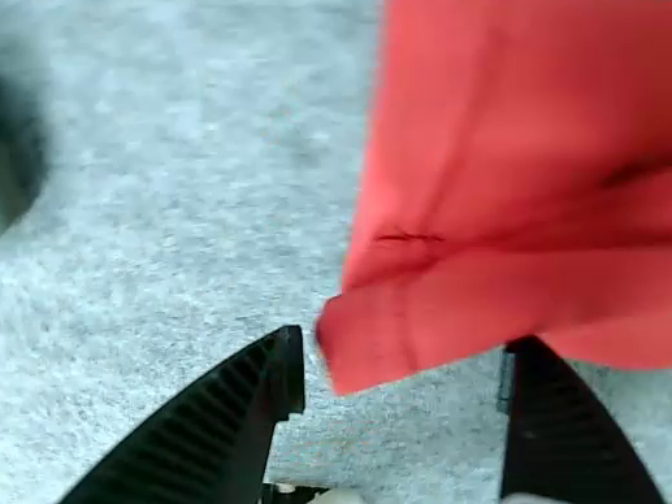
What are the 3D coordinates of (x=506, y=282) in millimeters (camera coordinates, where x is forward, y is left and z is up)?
(162, -46, -8)

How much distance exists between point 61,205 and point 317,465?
0.494 ft

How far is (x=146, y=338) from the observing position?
20.2cm

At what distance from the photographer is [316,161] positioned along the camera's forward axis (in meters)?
0.152

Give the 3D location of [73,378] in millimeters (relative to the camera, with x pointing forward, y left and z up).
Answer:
(217, 97, -47)

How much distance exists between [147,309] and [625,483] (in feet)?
0.490

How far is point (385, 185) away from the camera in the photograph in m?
0.153

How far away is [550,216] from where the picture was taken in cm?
15.6

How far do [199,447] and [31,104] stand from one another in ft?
0.313

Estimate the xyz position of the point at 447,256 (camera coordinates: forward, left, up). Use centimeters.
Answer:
(16.7, -3.1, -0.1)

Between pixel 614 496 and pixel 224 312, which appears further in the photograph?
pixel 224 312

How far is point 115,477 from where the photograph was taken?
87mm

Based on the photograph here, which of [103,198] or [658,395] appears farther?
[658,395]

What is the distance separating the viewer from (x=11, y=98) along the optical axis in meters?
0.139

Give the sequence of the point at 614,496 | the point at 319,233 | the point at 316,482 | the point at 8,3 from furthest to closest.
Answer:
the point at 316,482 > the point at 319,233 > the point at 8,3 > the point at 614,496

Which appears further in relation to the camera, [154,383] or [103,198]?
[154,383]

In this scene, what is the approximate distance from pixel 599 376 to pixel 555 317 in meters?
0.060

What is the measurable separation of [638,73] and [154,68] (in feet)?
0.348

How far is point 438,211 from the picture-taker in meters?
0.156

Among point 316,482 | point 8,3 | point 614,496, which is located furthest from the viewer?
point 316,482

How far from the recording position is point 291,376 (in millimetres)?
126

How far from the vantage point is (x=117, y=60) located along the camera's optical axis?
5.24 inches
